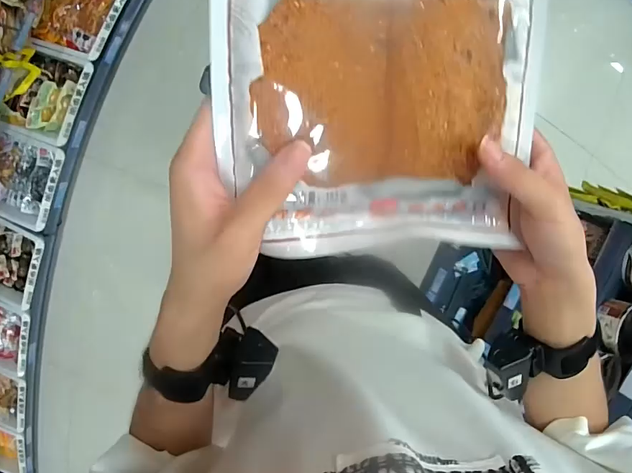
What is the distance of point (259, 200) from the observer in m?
0.239

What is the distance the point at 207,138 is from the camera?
0.783 ft

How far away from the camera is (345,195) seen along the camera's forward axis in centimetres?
25.6

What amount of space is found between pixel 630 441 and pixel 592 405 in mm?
55

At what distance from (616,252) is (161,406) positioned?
0.951 meters

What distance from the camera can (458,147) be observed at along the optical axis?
248 mm

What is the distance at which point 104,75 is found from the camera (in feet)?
3.794

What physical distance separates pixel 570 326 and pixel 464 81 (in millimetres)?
201

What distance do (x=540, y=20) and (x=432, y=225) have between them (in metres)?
0.151

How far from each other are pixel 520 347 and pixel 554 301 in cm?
5.4

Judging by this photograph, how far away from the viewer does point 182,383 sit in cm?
30.6

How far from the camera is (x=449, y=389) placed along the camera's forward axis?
0.291 meters

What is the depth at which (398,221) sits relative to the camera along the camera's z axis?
268 millimetres

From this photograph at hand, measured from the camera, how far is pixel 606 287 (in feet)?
2.784

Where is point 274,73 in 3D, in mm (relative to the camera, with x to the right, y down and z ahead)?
(-24, -85, 221)

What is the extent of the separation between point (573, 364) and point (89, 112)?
133.3 centimetres

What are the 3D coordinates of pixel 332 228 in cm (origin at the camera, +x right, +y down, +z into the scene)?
(1.0, -0.5, 26.6)

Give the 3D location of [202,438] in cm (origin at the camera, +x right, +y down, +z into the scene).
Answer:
(-10.5, 17.3, 35.1)
